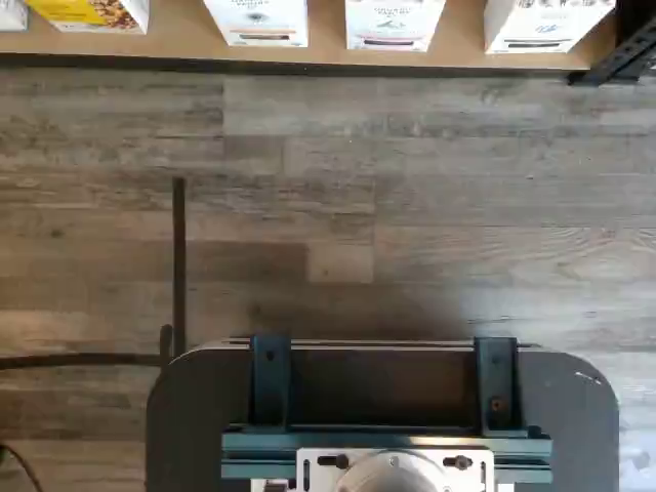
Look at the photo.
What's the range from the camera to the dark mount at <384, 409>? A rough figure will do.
0.63 metres.
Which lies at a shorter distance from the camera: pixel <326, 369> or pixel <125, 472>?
Pixel <326, 369>.
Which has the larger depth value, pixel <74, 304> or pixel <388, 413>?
Pixel <74, 304>.
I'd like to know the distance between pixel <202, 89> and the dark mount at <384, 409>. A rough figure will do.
0.63 metres.
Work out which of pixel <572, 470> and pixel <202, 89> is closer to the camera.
Pixel <572, 470>.
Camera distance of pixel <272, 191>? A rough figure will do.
1.00 metres.
